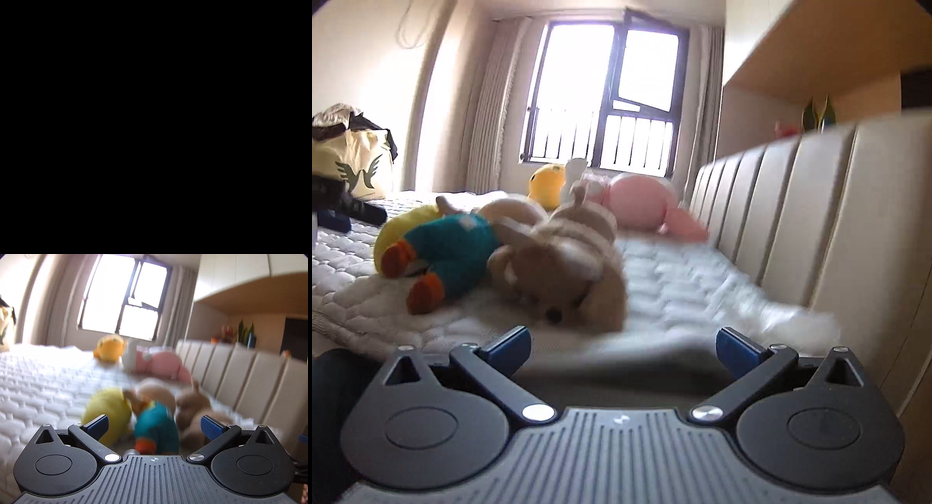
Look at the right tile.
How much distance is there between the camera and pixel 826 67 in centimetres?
77.1

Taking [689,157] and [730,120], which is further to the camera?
[689,157]

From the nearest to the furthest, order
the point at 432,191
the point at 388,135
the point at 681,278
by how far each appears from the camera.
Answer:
the point at 681,278, the point at 388,135, the point at 432,191

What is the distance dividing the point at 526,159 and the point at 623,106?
3.263ft

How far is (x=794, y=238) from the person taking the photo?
43.5 centimetres

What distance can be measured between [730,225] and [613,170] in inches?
70.83

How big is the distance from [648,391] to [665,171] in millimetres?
2370

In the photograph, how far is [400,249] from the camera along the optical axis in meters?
0.252

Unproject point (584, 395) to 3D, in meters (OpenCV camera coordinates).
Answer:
(-0.029, 0.105, 0.206)

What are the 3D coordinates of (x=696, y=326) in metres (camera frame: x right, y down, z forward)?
(0.090, 0.079, 0.333)

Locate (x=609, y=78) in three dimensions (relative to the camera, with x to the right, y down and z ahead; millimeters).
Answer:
(-101, -1587, 2158)

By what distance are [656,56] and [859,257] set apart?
8.597ft

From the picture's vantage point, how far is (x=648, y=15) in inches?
73.11

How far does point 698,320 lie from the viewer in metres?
0.351

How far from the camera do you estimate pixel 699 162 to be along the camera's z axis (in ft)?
7.027

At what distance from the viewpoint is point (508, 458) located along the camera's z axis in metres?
0.040

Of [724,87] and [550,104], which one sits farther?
[550,104]

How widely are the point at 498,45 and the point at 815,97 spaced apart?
8.858ft

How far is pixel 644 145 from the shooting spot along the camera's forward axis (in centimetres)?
237.8

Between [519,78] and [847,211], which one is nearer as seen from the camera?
[847,211]

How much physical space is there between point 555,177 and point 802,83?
4.246 feet

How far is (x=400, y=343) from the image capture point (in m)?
0.198

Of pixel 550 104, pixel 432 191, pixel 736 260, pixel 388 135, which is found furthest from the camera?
pixel 550 104
